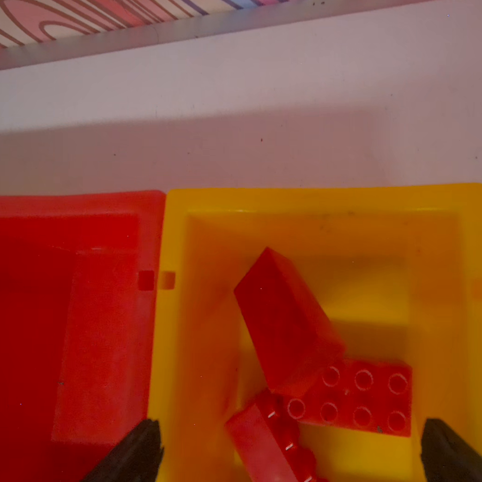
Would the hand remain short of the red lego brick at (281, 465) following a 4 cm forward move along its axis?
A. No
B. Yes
A
